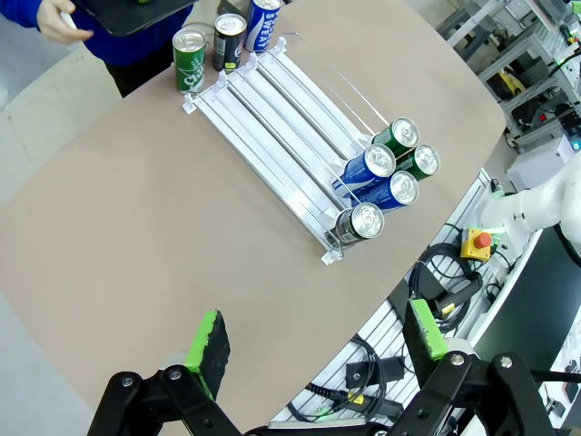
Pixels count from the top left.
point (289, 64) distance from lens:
24.0 in.
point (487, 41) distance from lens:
87.3 in.
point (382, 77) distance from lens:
26.5 in.
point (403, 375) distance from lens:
27.5 in.
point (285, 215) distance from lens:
22.1 in.
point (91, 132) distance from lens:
19.6 in.
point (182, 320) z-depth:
19.3 in.
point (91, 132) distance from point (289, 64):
15.7 in.
